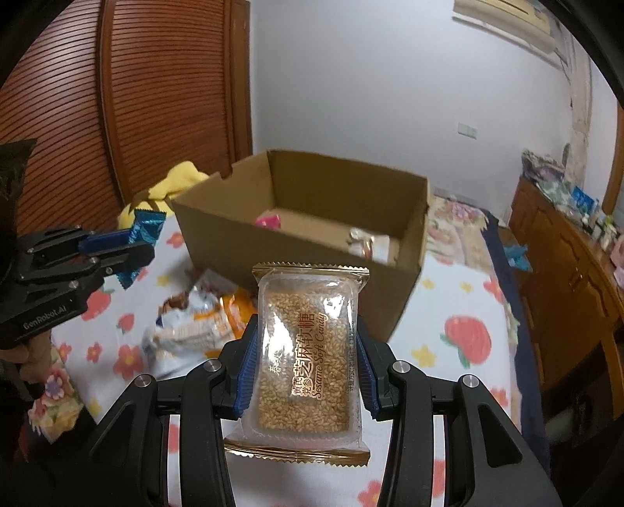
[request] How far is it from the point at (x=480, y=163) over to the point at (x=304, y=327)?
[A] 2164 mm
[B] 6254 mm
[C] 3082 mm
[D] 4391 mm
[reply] [A] 2164 mm
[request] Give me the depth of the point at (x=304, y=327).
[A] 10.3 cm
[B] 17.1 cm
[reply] [A] 10.3 cm
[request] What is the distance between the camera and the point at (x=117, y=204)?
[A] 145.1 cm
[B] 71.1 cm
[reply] [B] 71.1 cm
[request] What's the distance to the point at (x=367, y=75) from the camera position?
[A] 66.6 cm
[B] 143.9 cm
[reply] [B] 143.9 cm
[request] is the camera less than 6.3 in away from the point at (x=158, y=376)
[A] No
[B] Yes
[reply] [A] No
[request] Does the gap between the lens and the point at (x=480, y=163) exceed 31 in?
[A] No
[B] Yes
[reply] [B] Yes
